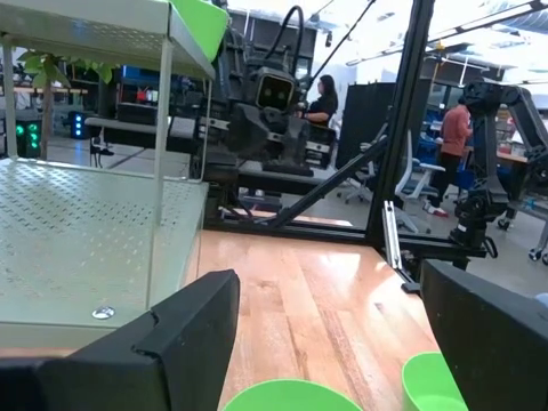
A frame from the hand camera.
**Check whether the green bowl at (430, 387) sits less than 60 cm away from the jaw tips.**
yes

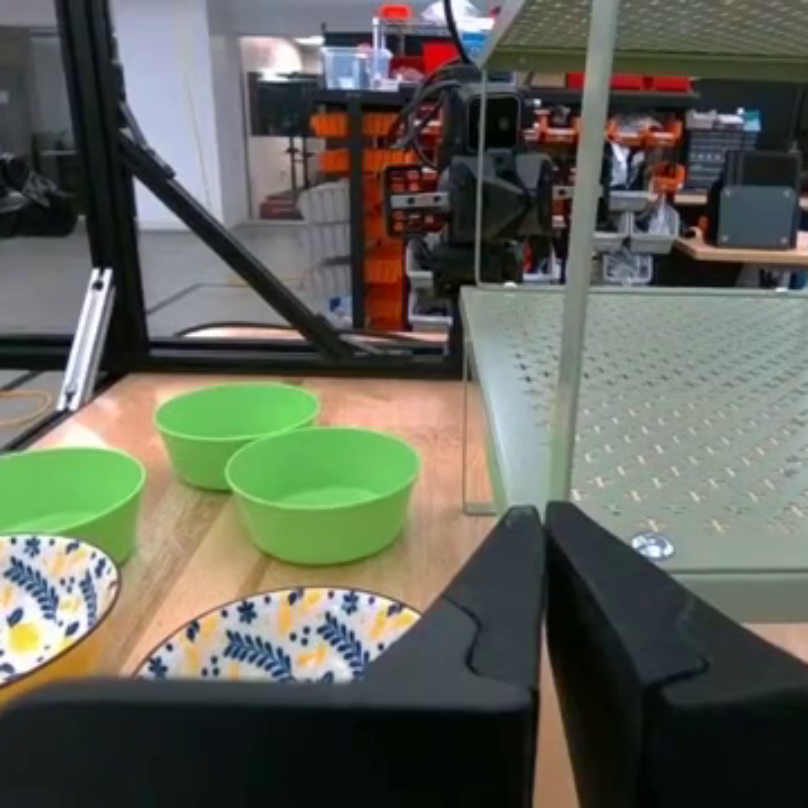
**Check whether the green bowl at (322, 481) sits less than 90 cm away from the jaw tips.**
yes

